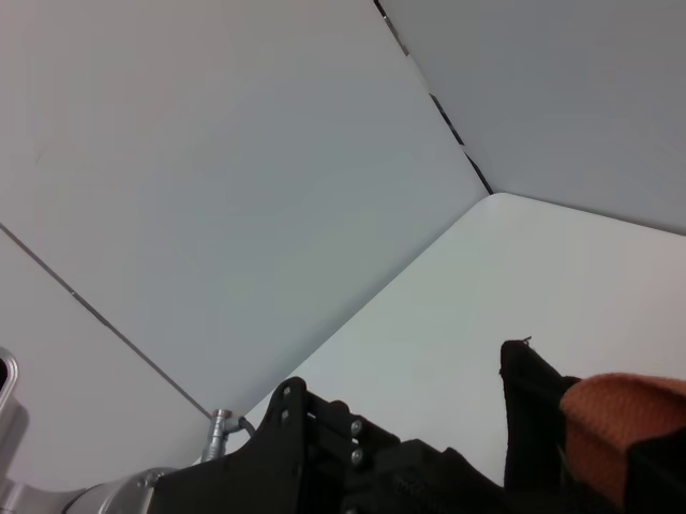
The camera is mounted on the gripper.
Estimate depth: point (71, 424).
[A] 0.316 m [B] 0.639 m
[B] 0.639 m
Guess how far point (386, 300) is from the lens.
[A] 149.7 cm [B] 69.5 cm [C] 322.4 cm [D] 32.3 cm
[B] 69.5 cm
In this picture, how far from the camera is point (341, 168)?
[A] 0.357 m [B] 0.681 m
[B] 0.681 m
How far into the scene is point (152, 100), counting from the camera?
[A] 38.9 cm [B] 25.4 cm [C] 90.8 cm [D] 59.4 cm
[D] 59.4 cm
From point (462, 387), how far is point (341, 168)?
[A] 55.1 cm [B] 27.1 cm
[B] 27.1 cm
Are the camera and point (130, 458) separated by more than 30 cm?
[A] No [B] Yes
[B] Yes
